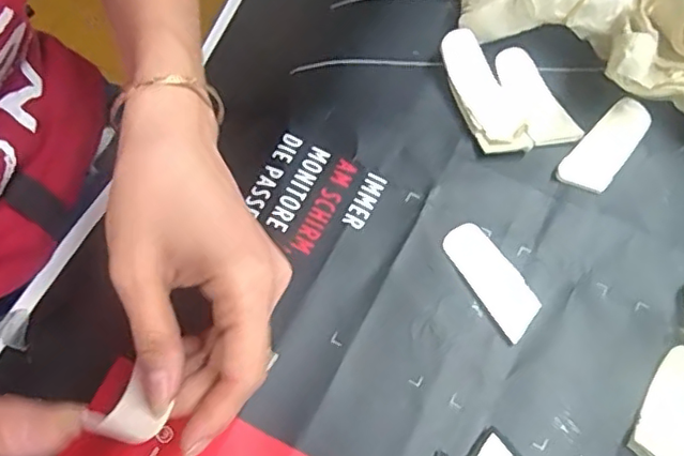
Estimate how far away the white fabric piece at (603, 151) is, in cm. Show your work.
Opposite edges: (641, 103), (572, 186)
Physical span ~ 6.4 cm
Span in pixels = sqrt((641 - 572)**2 + (186 - 103)**2) = 108 px
Focal length ~ 620 px
Distance = focal length * physical span / span in pixels = 620 * 6.4 / 108 = 36.7 cm
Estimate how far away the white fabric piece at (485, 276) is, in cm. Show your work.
Opposite edges: (452, 228), (526, 332)
Physical span ~ 7.1 cm
Span in pixels = sqrt((526 - 452)**2 + (332 - 228)**2) = 128 px
Distance = focal length * physical span / span in pixels = 620 * 7.1 / 128 = 34.4 cm
